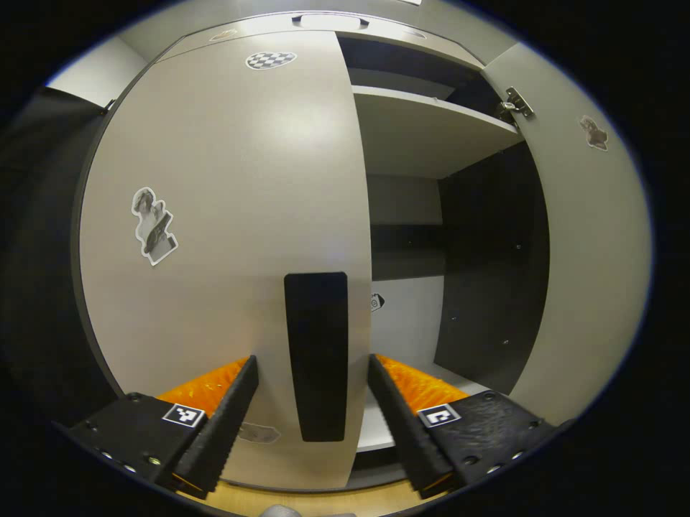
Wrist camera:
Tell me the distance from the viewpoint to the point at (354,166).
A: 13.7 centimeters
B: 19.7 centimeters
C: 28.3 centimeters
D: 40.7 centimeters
A

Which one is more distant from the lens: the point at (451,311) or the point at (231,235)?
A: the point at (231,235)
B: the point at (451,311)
B

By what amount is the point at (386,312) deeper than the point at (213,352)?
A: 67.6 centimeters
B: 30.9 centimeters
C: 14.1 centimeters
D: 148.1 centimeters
B

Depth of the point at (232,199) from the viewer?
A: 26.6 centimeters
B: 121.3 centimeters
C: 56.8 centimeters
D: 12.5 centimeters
D

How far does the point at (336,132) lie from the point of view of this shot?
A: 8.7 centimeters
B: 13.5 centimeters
B

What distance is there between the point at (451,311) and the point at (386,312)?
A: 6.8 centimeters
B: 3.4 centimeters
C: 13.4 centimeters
C

